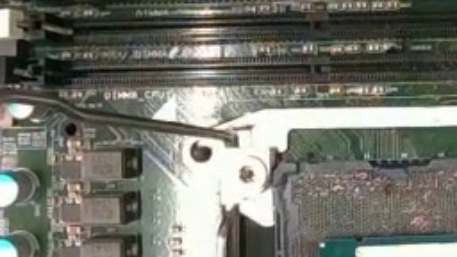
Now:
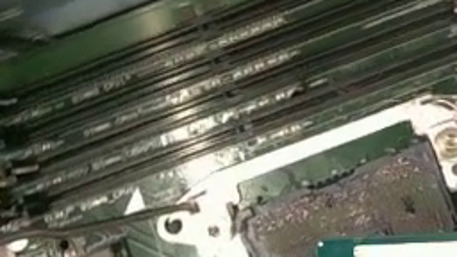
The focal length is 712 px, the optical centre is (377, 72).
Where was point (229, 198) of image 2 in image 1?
[275, 143]
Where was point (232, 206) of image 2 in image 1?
[276, 153]
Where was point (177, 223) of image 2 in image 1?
[206, 151]
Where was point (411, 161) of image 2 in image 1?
out of view
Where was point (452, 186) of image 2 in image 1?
out of view
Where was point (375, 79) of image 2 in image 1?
out of view
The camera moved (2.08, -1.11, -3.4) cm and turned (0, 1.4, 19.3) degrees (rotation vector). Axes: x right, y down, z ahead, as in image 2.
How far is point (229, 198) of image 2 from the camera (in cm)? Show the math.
Match in image 1: (275, 143)
Lens distortion: small
With the camera's turn undone = (275, 143) rotated by (0, -1.4, -19.3) degrees = (287, 176)
Parallax in x = 287 - 229 = 58 px
Pixels from centre = 287 - 377 = -90 px
Depth = (focal length × move right - pixels from centre × move ahead) / parallax = (712 × 2.08 - (-90) × (-3.4)) / 58 = (1480.96 - 306) / 58 = 1174.96 / 58 = 20.3 cm
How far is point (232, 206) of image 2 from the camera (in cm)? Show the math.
Match in image 1: (276, 153)
Lens distortion: small
With the camera's turn undone = (276, 153) rotated by (0, -1.4, -19.3) degrees = (291, 185)
Parallax in x = 291 - 232 = 59 px
Pixels from centre = 291 - 377 = -86 px
Depth = (focal length × move right - pixels from centre × move ahead) / parallax = (712 × 2.08 - (-86) × (-3.4)) / 59 = (1480.96 - 292.4) / 59 = 1188.56 / 59 = 20.1 cm
